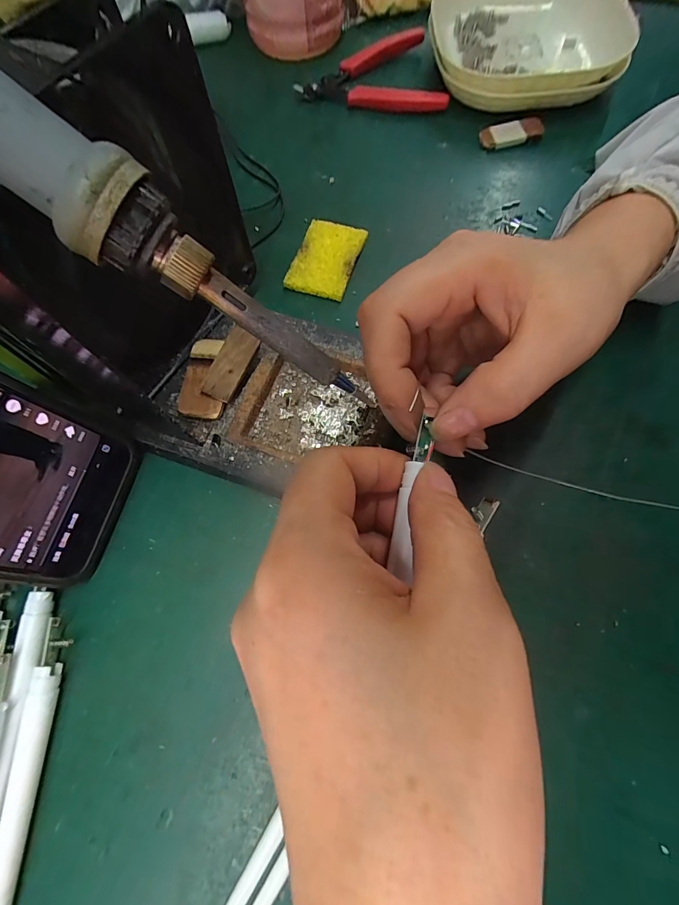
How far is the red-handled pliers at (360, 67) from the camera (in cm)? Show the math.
Edges: (292, 86), (424, 38)
Physical span across the line of sight ≈ 11.3 cm
Span in pixels = sqrt((424 - 292)^2 + (86 - 38)^2) = 140 px
Focal length ≈ 390 px
Depth = focal length * physical span / span in pixels = 390 * 11.3 / 140 = 31.5 cm
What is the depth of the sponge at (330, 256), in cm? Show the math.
Edges: (339, 223), (310, 295)
Physical span across the line of sight ≈ 5.0 cm
Span in pixels = sqrt((339 - 310)^2 + (295 - 223)^2) = 78 px
Depth = focal length * physical span / span in pixels = 390 * 5.0 / 78 = 25.0 cm
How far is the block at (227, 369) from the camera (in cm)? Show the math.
Edges: (248, 332), (212, 398)
Physical span across the line of sight ≈ 3.9 cm
Span in pixels = sqrt((248 - 212)^2 + (398 - 332)^2) = 75 px
Depth = focal length * physical span / span in pixels = 390 * 3.9 / 75 = 20.3 cm
